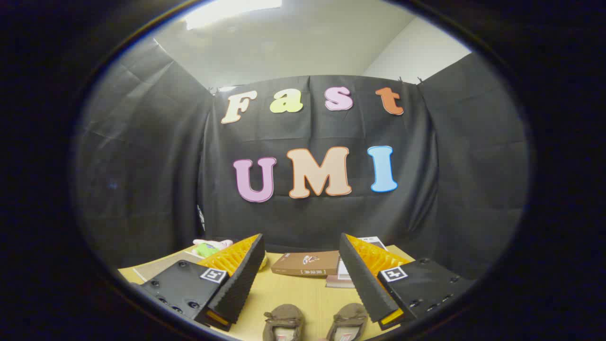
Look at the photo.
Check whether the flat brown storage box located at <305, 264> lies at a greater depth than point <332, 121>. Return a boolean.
false
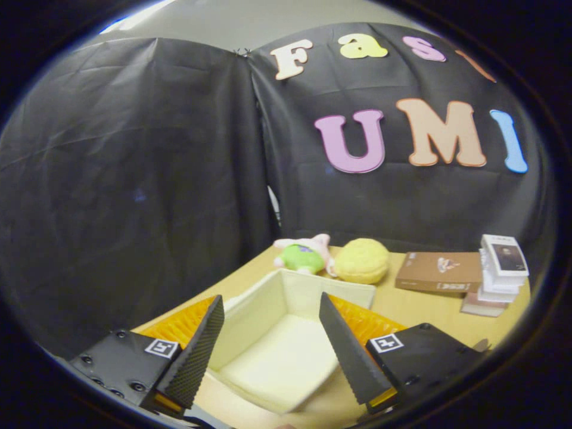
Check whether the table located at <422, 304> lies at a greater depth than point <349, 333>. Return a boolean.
true
